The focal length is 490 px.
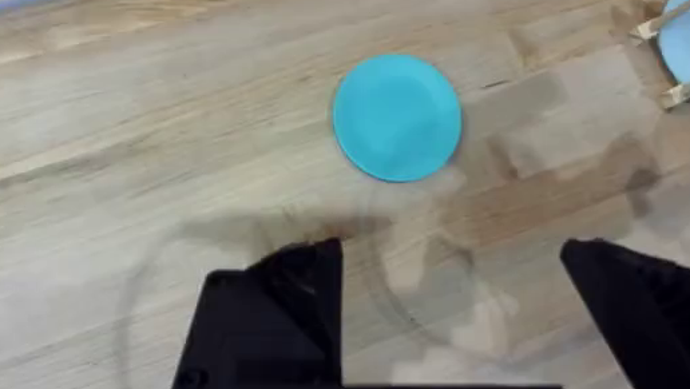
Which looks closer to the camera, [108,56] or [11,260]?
[11,260]

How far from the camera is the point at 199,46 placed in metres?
0.426

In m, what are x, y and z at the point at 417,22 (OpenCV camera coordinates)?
(0.067, -0.159, 0.456)

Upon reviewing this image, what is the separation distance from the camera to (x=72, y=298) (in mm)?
381

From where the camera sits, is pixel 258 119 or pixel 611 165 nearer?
pixel 258 119

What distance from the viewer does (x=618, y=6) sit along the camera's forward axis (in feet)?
1.598

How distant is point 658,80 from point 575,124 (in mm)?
101

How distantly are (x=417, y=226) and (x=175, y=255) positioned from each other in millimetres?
206

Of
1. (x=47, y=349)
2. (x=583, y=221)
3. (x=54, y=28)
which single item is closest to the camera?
(x=47, y=349)

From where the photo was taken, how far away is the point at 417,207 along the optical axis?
430 millimetres

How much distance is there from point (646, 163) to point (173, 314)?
0.450 metres

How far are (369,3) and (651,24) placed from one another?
0.267 metres

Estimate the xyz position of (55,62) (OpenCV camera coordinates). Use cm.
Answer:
(-24.0, -11.0, 40.8)

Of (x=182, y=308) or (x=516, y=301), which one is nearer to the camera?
(x=182, y=308)

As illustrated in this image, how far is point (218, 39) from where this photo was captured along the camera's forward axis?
0.429 meters

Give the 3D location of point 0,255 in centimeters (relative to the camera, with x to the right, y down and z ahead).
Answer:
(-27.0, 4.8, 37.9)

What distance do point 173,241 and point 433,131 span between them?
0.243 metres

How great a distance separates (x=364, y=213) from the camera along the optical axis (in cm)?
42.3

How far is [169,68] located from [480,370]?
37.2 cm

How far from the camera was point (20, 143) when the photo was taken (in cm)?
39.4

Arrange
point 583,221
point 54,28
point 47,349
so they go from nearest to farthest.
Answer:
point 47,349 → point 54,28 → point 583,221

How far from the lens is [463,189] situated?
438 millimetres

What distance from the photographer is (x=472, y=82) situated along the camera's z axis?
17.90 inches
